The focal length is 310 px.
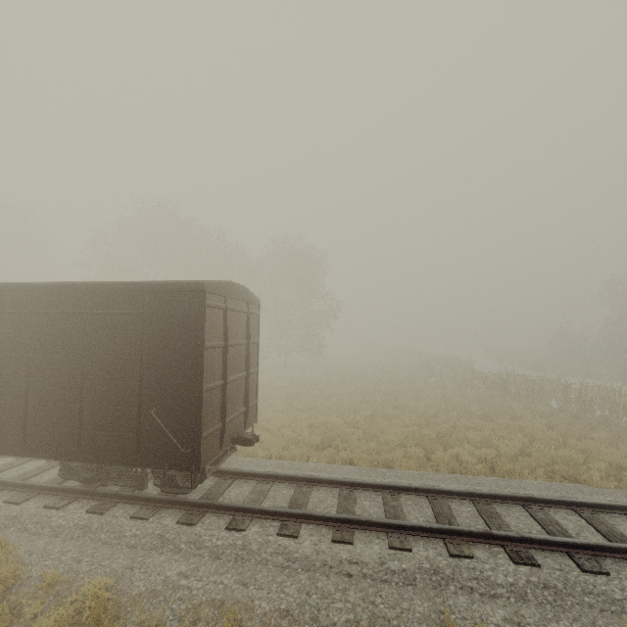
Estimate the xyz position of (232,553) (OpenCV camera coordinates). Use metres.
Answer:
(-1.45, 4.29, 5.61)

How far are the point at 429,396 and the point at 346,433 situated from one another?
1011 cm

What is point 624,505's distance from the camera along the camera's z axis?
6805mm

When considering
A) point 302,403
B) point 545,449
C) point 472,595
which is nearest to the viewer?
point 472,595

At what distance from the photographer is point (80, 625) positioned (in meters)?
4.34

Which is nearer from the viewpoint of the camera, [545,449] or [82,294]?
[82,294]

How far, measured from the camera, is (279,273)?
100ft

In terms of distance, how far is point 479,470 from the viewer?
9.55 m

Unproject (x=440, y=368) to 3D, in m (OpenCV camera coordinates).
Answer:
(12.21, 5.33, 30.17)

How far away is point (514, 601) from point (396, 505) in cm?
253

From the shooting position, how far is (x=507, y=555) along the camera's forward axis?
551cm

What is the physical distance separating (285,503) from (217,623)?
276 cm

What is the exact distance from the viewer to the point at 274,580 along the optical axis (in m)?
5.09

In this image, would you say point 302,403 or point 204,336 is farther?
point 302,403

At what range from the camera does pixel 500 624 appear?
14.4ft

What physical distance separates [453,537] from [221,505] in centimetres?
460

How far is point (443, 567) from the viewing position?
17.2ft

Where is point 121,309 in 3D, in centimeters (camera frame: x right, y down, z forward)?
(-395, -9, 646)

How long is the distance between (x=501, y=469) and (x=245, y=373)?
7.99 m

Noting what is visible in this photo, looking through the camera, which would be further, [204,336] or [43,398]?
[43,398]

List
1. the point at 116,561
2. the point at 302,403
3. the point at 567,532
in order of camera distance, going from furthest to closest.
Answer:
the point at 302,403, the point at 567,532, the point at 116,561

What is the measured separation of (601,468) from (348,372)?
21757mm
